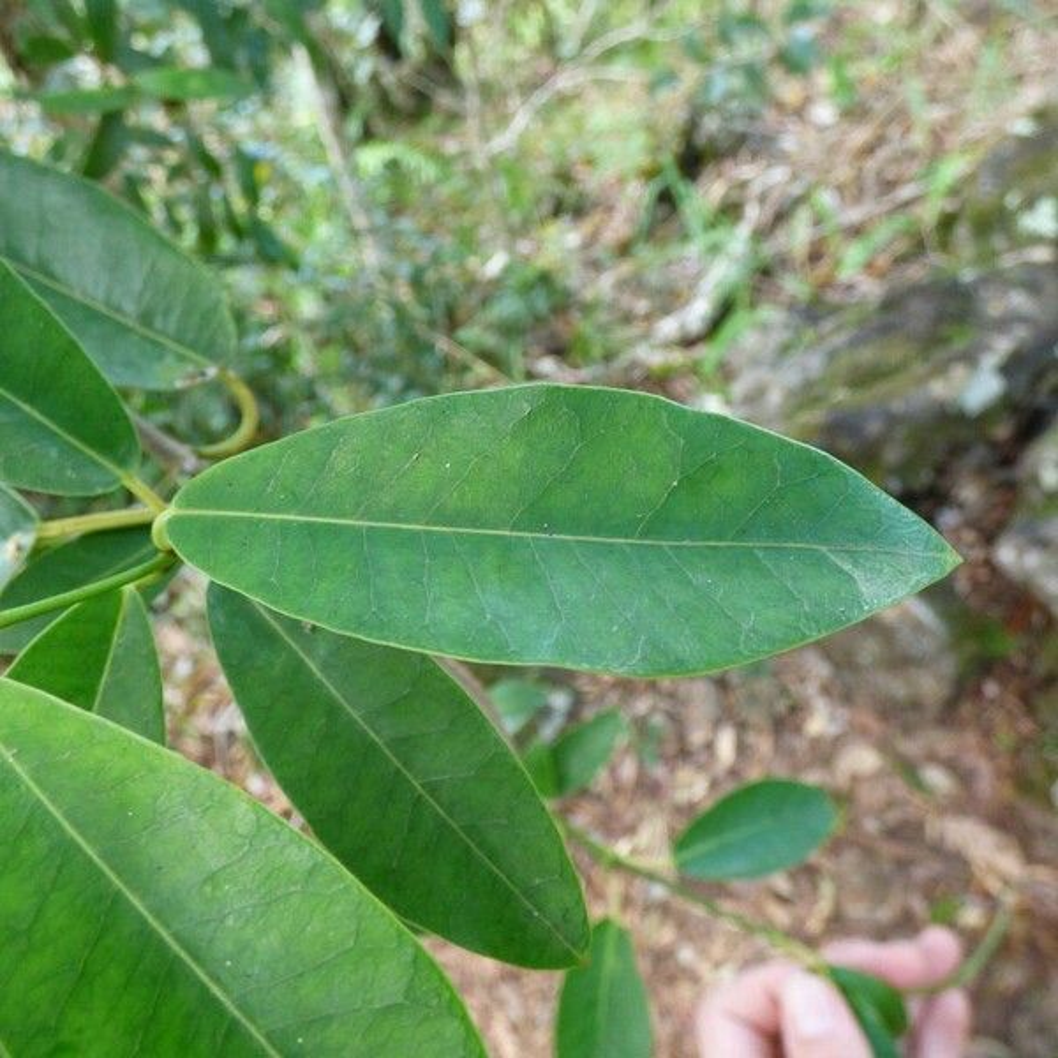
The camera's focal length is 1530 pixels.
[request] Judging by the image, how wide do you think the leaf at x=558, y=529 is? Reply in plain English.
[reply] Approximately 4.0 centimeters.
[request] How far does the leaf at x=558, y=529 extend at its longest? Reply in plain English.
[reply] Looks like 11.3 centimeters.
